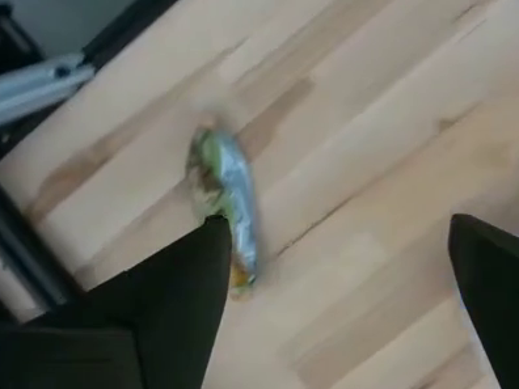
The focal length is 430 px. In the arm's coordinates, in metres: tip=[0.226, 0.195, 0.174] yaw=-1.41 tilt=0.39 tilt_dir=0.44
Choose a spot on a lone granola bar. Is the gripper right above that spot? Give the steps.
Lone granola bar: pixel (220, 202)
Where the gripper would land: (357, 198)
Gap right in the image ≈ -0.087 m
Gap up in the image ≈ -0.002 m
Image right, in the arm's axes = (cos(yaw), sin(yaw)) = (cos(-1.41), sin(-1.41)) = (0.160, -0.987)
Image up, in the arm's axes = (-sin(yaw), cos(yaw)) = (0.987, 0.160)
Move = gap right × image right + gap up × image up = -0.087 × (0.160, -0.987) + (-0.002) × (0.987, 0.160) = (-0.016, 0.086) m
New position = tip + move = (0.226, 0.195) + (-0.016, 0.086) = (0.210, 0.281) m
Length of the move = √((-0.016)² + 0.086²) = 0.087 m
Lined up (within 0.02 m)? 0.087 ≥ 0.02, so no
